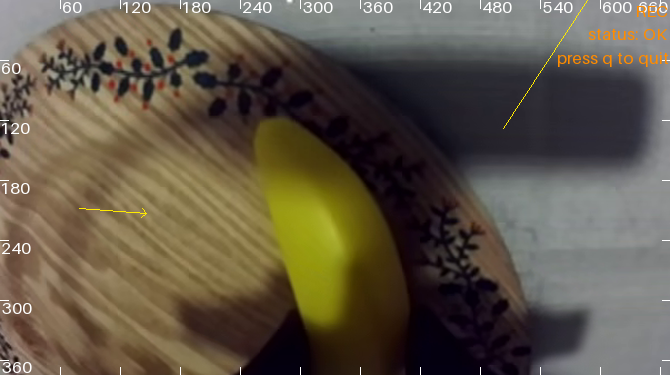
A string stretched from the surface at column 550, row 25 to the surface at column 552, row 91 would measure 14 millimetres.
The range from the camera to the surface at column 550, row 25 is 76 millimetres.
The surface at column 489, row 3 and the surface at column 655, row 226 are 68 millimetres apart.
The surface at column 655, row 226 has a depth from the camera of 85 millimetres.
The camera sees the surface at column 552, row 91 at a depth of 81 millimetres.
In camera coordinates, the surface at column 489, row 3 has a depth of 77 millimetres.
